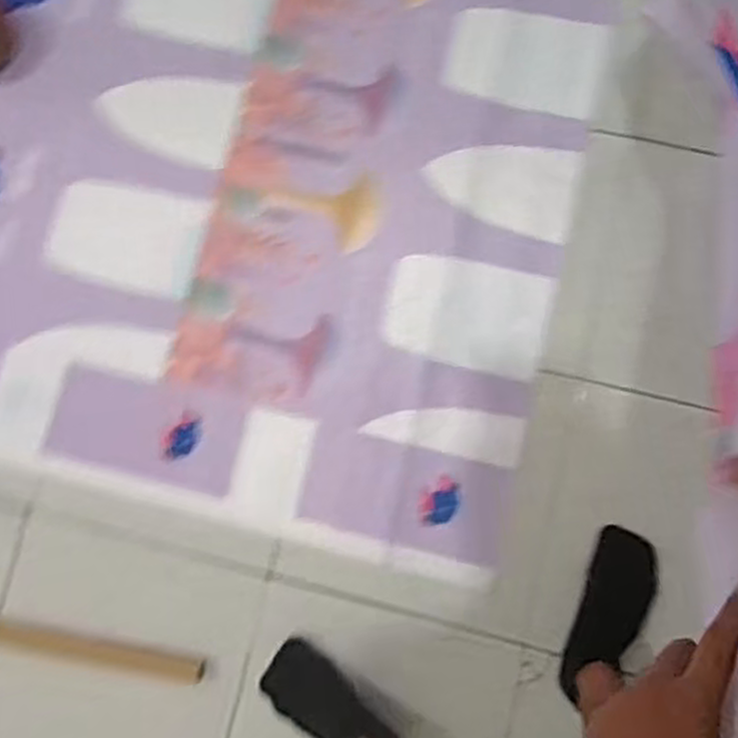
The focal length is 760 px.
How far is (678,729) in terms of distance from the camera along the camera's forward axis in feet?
1.427

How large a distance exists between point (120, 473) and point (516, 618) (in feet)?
2.169

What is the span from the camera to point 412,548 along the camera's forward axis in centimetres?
124.6

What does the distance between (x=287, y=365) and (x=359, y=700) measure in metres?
0.496

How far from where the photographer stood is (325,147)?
123.1cm

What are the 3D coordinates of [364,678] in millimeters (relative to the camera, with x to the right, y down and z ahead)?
(3, 446, 1233)

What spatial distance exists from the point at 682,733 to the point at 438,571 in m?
0.818

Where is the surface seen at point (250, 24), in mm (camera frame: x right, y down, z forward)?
(-219, -647, 1367)

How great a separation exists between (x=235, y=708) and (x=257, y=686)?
0.193 ft

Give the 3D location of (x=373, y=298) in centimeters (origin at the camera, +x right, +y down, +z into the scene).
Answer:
(1.1, -12.0, 123.4)

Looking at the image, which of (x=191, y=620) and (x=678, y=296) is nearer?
(x=678, y=296)

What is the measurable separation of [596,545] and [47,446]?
2.916 ft

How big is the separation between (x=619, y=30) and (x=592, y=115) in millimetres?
138

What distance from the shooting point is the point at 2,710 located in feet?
4.451

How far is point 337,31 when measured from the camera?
1.217m

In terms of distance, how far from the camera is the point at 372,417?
1.237m

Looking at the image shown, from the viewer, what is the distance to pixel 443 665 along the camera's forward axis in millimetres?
1258

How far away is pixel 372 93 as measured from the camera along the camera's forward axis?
1226mm

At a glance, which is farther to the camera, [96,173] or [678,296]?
[96,173]

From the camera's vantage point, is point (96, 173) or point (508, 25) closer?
point (508, 25)

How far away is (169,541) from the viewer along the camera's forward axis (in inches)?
50.97
